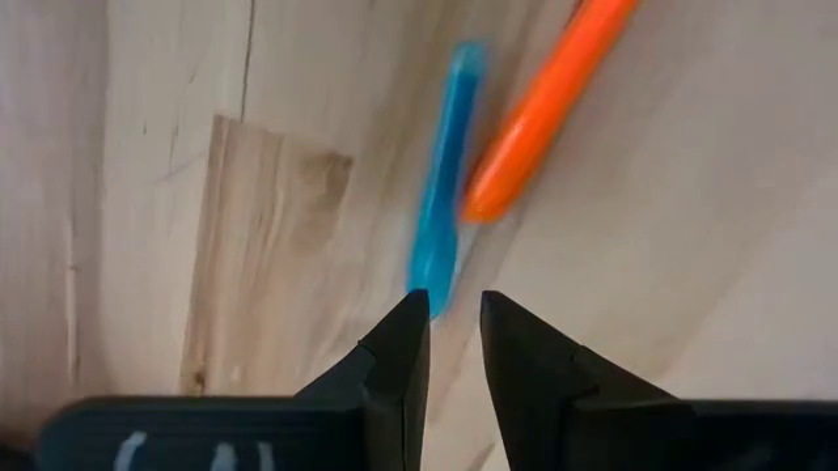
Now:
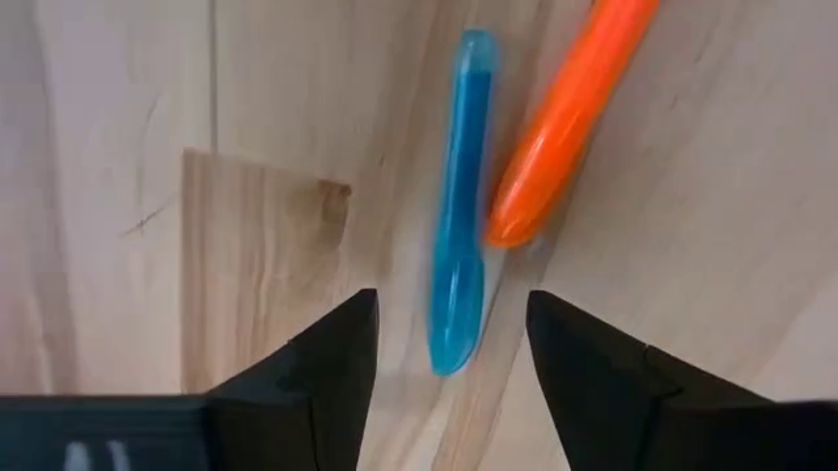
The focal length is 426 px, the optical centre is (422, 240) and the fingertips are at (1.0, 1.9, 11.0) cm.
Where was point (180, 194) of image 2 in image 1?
[207, 153]
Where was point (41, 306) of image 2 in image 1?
[73, 238]
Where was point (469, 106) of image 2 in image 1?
[456, 106]
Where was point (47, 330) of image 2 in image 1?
[76, 260]
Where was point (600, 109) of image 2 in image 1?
[563, 115]
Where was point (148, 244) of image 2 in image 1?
[174, 193]
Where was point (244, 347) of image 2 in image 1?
[246, 289]
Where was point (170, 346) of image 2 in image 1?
[183, 281]
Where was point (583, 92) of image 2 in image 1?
[550, 99]
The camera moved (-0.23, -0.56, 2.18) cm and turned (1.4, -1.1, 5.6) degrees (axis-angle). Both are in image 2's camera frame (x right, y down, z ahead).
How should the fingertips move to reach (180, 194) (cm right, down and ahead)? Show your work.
Match in image 1: (207, 153)
Lens distortion: small
Corrected for the turn = (207, 153) rotated by (-1.4, 1.1, -5.6) degrees = (211, 185)
Shift in x = 211 - 180 = 31 px
Pixels from centre = 211 - 422 = -211 px
Depth = (focal length × move right - pixels from centre × move ahead) / shift = (426 × (-0.23) - (-211) × 2.18) / 31 = (-97.98 - (-459.98)) / 31 = 362 / 31 = 11.7 cm
Right of the camera = (x - centre x) × depth / focal length = (180 - 422) × 11.7 / 426 = -6.6 cm
Down from the camera = (y - centre y) × depth / focal length = (194 - 240) × 11.7 / 426 = -1.3 cm
From the fingertips = (right, down, depth) - fingertips = (-6.6, -1.3, 11.7) - (1.0, 1.9, 11.0) = (-7.6, -3.2, 0.7) cm
Between the fingers? no
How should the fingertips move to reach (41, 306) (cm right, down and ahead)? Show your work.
Match in image 1: (73, 238)
Lens distortion: small
Corrected for the turn = (73, 238) rotated by (-1.4, 1.1, -5.6) degrees = (88, 282)
Shift in x = 88 - 41 = 47 px
Pixels from centre = 88 - 422 = -334 px
Depth = (focal length × move right - pixels from centre × move ahead) / shift = (426 × (-0.23) - (-334) × 2.18) / 47 = (-97.98 - (-728.12)) / 47 = 630.14 / 47 = 13.4 cm
Right of the camera ≈ -12.2 cm
Down from the camera ≈ 2.1 cm
From the fingertips = (right, down, depth) - fingertips = (-12.2, 2.1, 13.4) - (1.0, 1.9, 11.0) = (-13.2, 0.2, 2.4) cm
Between the fingers? no
